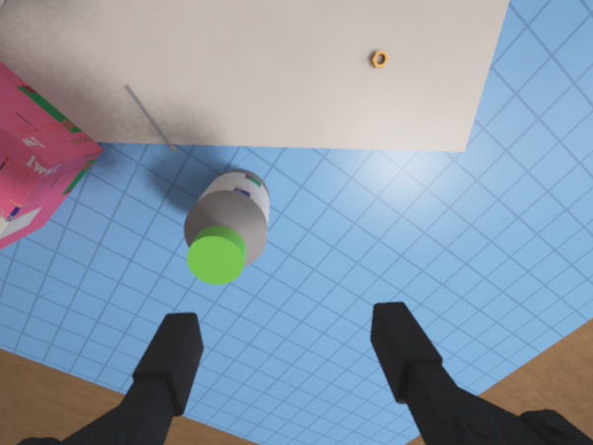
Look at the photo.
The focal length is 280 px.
- tool-frame planar TCP move to the bottle: 30 mm to the left, then 12 mm up.
- sideways alignment to the driver bit: 97 mm to the left.
- gripper tip distance to the nut: 195 mm.
- TCP correction for the spot at pixel [86, 118]: 146 mm to the left, then 68 mm up.
